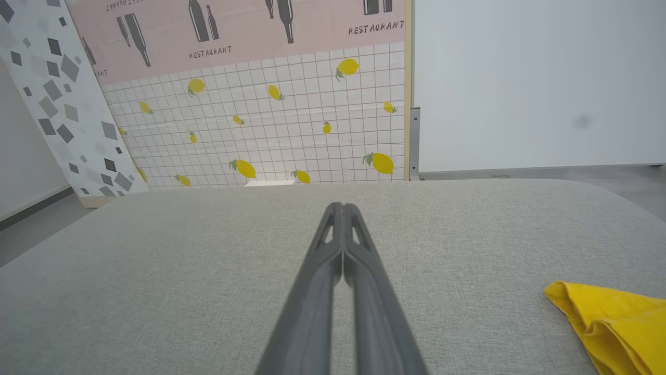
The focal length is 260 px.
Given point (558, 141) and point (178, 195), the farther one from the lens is point (558, 141).
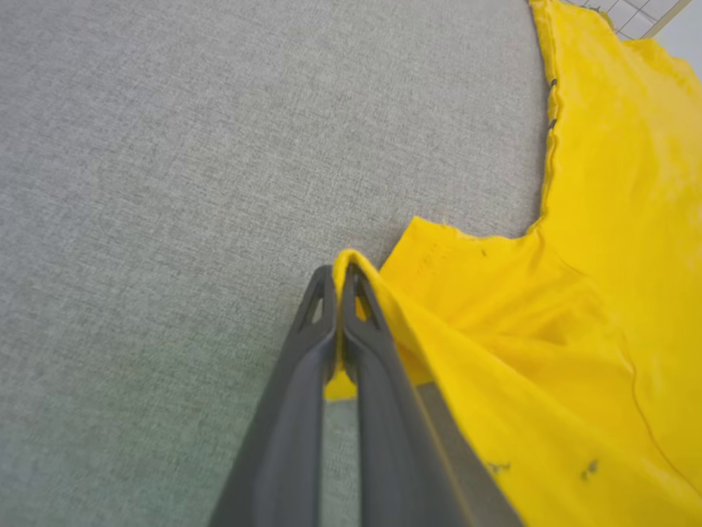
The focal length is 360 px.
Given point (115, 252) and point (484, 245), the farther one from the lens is point (484, 245).
